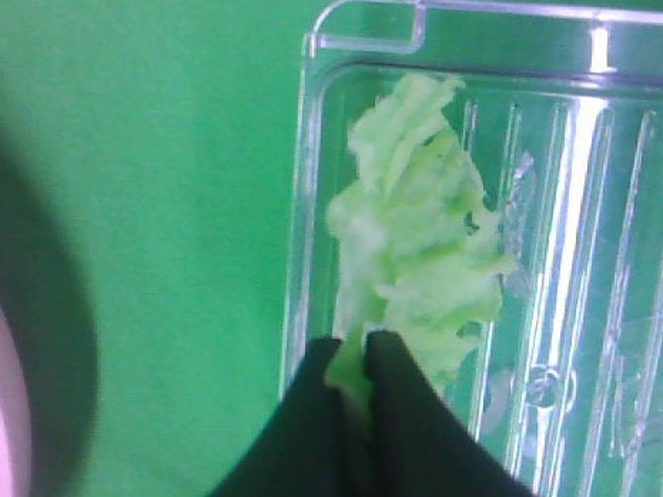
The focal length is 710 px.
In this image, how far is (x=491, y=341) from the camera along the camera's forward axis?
19.2cm

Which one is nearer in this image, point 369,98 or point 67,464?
point 369,98

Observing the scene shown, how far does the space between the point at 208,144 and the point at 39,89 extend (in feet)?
0.143

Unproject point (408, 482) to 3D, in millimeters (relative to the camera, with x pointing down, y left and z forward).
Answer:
(25, -8, 78)

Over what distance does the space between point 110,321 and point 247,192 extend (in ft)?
0.171

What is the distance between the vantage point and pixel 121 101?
17.8 cm

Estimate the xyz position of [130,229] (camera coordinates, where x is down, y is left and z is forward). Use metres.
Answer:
(-0.005, 0.053, 0.188)

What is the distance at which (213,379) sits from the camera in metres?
0.200

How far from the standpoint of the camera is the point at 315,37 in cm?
17.2

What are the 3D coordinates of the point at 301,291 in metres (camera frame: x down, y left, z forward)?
(0.011, 0.008, 0.191)

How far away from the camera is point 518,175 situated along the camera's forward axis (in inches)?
7.08

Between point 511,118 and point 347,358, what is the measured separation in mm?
93

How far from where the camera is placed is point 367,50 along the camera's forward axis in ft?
0.569

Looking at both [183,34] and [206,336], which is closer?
[183,34]

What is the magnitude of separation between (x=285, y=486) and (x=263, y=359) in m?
0.122

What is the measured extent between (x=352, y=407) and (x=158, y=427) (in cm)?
11.7

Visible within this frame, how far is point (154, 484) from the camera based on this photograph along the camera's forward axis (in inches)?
8.29

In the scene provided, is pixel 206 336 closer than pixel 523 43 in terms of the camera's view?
No

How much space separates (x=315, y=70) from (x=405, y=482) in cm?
12.0

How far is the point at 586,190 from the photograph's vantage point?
0.180 meters

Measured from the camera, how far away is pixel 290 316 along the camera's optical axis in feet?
0.633
